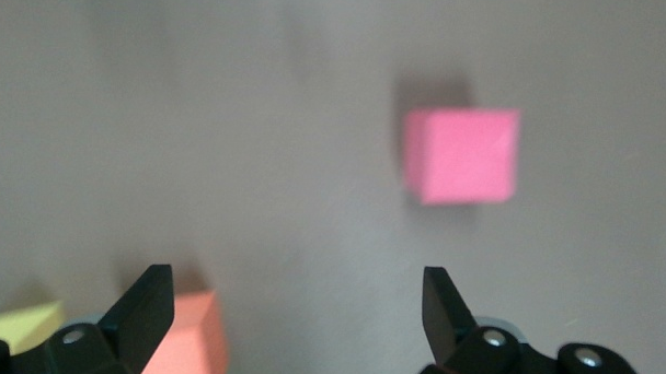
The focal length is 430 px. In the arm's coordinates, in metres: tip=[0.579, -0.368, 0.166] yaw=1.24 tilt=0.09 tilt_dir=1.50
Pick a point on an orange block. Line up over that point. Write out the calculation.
Orange block: at (191, 360)
Going straight down, the gripper lands at: (293, 195)
Gap right in the image ≈ -0.071 m
Gap up in the image ≈ -0.097 m
Image right, in the arm's axes = (cos(yaw), sin(yaw)) = (cos(1.24), sin(1.24)) = (0.325, 0.946)
Image up, in the arm's axes = (-sin(yaw), cos(yaw)) = (-0.946, 0.325)
Move = gap right × image right + gap up × image up = -0.071 × (0.325, 0.946) + (-0.097) × (-0.946, 0.325) = (0.069, -0.099) m
New position = tip + move = (0.579, -0.368) + (0.069, -0.099) = (0.648, -0.467) m
Length of the move = √(0.069² + (-0.099)²) = 0.121 m
Lined up before the move (within 0.02 m)? 0.121 ≥ 0.02, so no
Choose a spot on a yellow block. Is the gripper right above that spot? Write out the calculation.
Yellow block: at (25, 328)
Going straight down, the gripper lands at: (293, 195)
Gap right in the image ≈ -0.197 m
Gap up in the image ≈ -0.088 m
Image right, in the arm's axes = (cos(yaw), sin(yaw)) = (cos(1.24), sin(1.24)) = (0.325, 0.946)
Image up, in the arm's axes = (-sin(yaw), cos(yaw)) = (-0.946, 0.325)
Move = gap right × image right + gap up × image up = -0.197 × (0.325, 0.946) + (-0.088) × (-0.946, 0.325) = (0.019, -0.215) m
New position = tip + move = (0.579, -0.368) + (0.019, -0.215) = (0.598, -0.583) m
Length of the move = √(0.019² + (-0.215)²) = 0.216 m
Lined up (within 0.02 m)? 0.216 ≥ 0.02, so no
